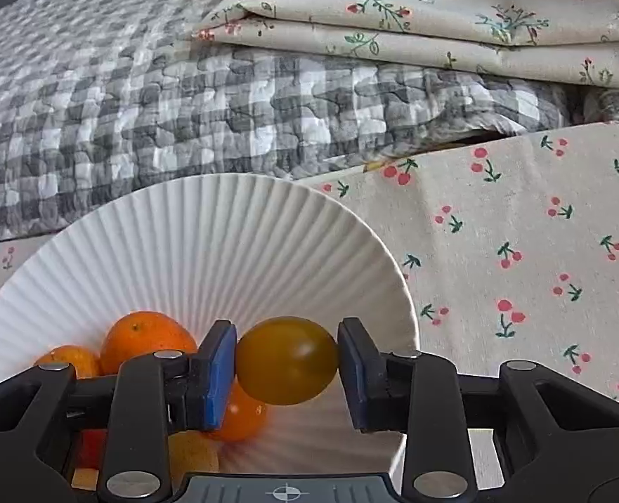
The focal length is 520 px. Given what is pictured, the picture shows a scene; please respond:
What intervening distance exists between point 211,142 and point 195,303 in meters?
0.10

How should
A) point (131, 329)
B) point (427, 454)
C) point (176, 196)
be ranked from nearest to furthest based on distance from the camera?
point (427, 454) → point (131, 329) → point (176, 196)

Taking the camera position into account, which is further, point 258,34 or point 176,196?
point 258,34

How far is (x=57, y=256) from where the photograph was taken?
25.4cm

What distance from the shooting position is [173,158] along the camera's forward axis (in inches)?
11.73

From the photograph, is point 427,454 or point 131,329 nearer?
point 427,454

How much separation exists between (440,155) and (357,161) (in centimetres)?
4.5

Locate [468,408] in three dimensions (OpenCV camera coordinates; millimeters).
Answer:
(29, 29, 90)

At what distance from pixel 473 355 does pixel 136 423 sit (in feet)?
0.53

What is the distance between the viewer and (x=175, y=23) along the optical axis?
15.00 inches

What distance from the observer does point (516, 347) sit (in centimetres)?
19.9

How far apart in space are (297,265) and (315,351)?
92mm

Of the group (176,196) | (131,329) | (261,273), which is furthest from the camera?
(176,196)

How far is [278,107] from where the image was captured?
0.967 feet

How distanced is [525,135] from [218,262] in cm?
16.3

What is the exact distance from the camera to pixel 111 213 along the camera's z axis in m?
0.26

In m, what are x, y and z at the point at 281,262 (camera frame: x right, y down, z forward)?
(-0.012, 0.005, 0.226)

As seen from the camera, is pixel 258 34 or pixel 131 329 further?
pixel 258 34

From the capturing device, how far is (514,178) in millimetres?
239

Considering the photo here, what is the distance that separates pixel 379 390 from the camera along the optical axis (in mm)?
98

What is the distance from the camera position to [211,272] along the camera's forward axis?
0.24m

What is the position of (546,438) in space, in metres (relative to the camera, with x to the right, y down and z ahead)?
(0.034, 0.027, 0.066)

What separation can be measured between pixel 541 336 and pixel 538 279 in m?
0.03
